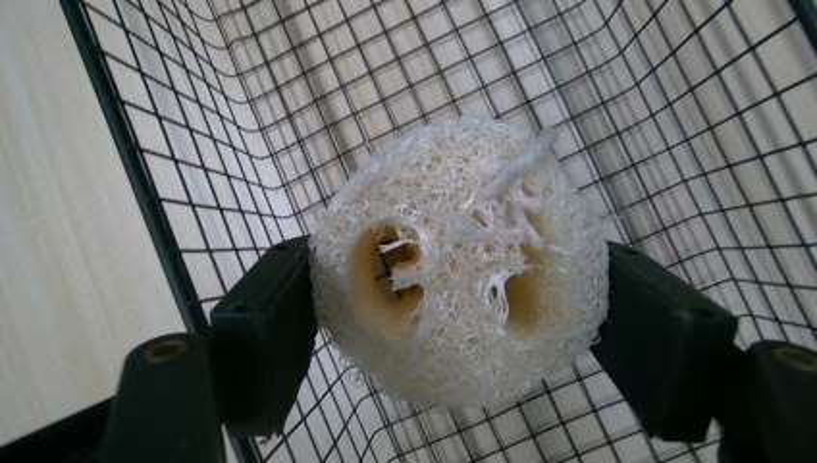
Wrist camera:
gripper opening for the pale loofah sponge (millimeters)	52
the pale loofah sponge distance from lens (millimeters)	73
